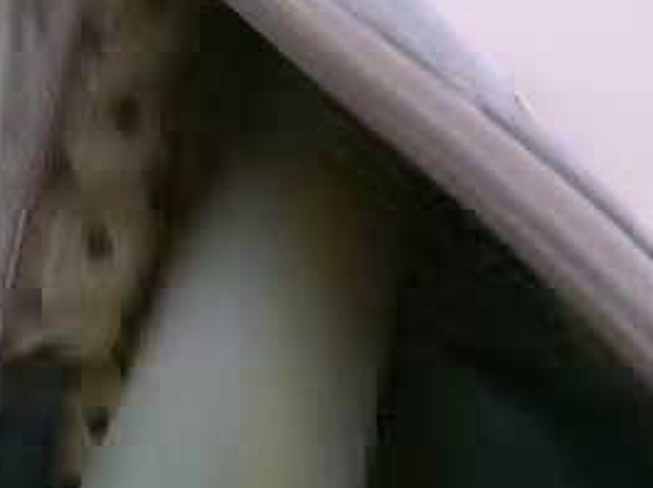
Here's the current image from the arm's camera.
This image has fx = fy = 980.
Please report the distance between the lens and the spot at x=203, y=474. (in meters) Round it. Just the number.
0.09
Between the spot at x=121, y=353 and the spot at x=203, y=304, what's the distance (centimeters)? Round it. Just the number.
1
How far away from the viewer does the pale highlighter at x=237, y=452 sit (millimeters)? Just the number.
89
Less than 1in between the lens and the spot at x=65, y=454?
No
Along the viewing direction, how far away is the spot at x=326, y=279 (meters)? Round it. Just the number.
0.10
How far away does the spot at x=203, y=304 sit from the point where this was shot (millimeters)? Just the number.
98
